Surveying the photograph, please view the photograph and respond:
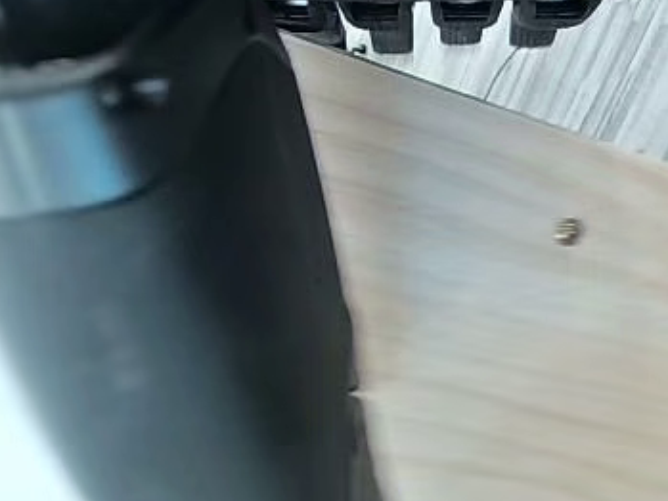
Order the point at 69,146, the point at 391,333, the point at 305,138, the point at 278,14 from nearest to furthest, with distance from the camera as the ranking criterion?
the point at 69,146 < the point at 305,138 < the point at 278,14 < the point at 391,333

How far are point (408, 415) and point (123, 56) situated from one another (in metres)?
0.139

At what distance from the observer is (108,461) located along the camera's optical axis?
0.074 metres

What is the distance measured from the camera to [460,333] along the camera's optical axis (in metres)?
0.163

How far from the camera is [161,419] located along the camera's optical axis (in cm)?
7.0

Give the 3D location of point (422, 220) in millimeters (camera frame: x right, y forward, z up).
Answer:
(23, 151, 8)

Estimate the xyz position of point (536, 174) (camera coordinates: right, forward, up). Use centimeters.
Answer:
(5.6, 15.3, 2.1)

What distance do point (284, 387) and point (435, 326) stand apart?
93 mm

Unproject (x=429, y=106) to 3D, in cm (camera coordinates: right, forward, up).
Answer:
(2.4, 14.3, 3.7)

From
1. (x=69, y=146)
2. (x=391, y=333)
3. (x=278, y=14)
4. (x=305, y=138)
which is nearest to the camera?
(x=69, y=146)

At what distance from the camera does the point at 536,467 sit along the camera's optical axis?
0.185 m

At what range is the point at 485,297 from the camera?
0.161 m

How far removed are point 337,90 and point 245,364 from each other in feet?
0.283

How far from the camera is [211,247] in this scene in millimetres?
62

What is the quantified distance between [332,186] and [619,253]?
9.0 centimetres

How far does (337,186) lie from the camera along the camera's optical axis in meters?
0.144

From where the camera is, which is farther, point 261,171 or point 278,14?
point 278,14

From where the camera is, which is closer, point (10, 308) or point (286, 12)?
point (10, 308)

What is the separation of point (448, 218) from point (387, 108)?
0.034 m

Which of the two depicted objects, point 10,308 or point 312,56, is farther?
point 312,56

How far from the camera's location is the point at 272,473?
7.9 centimetres

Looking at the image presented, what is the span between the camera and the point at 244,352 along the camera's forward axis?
69 mm
